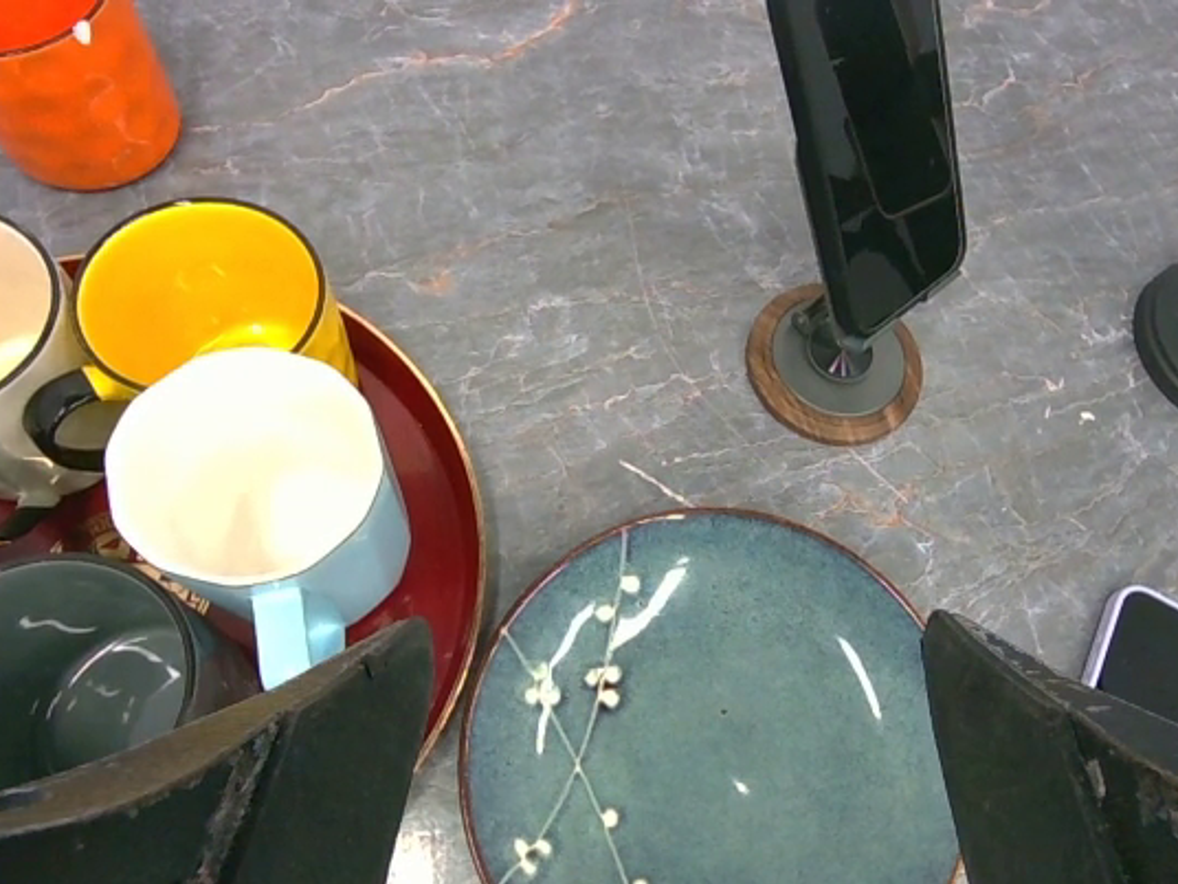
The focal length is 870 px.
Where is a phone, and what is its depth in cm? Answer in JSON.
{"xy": [1161, 658], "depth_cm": 41.2}
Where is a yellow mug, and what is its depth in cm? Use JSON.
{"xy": [198, 275], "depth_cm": 34.3}
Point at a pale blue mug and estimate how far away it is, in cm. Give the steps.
Pixel: (247, 467)
Opposite edges: (177, 582), (366, 402)
Span in the image = √((366 - 177)² + (582 - 402)²) = 261 px
Real span ≈ 7.9 cm
Depth = focal length × real span / span in the image = 870 × 7.9 / 261 = 26.3 cm
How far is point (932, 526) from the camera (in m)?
0.430
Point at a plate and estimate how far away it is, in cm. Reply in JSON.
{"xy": [706, 803], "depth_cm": 36.1}
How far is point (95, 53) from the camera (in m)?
0.370
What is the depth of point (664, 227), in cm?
46.7
